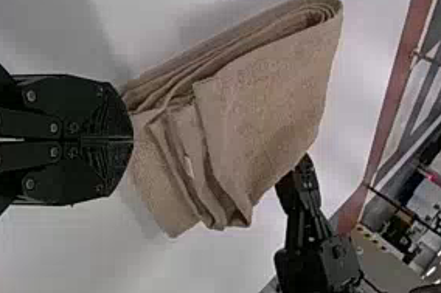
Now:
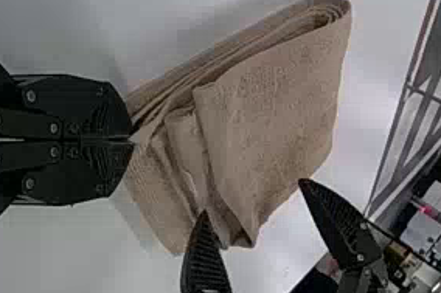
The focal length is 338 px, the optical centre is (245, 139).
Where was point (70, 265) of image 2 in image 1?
[22, 267]
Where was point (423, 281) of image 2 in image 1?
[429, 246]
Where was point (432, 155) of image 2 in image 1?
[440, 123]
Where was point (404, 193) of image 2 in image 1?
[411, 160]
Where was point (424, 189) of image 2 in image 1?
[431, 157]
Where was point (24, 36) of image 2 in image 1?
out of view
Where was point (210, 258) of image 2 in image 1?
moved
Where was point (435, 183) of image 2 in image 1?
out of view
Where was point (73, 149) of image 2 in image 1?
on the gripper
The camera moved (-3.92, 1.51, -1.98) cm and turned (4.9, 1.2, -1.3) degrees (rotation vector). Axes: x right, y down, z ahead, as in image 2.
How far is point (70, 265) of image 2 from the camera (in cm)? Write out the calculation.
Same point in image 1: (22, 267)
Lens distortion: small
With the camera's turn undone = (22, 267) rotated by (-4.9, -1.2, 1.3) degrees = (0, 298)
Parallax in x = 0 - 70 = -70 px
Pixels from centre = 0 - 245 = -245 px
Depth = (focal length * move right - pixels from centre * move ahead) / parallax = (338 * (-3.92) - (-245) * (-1.98)) / (-70) = (-1324.96 - 485.1) / (-70) = -1810.06 / (-70) = 25.9 cm
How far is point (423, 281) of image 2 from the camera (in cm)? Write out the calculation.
Same point in image 1: (429, 246)
Lens distortion: small
With the camera's turn undone = (429, 246) rotated by (-4.9, -1.2, 1.3) degrees = (423, 282)
Parallax in y = 282 - 281 = 1 px, too small to triangulate
Estimated depth ~ 818.0 cm
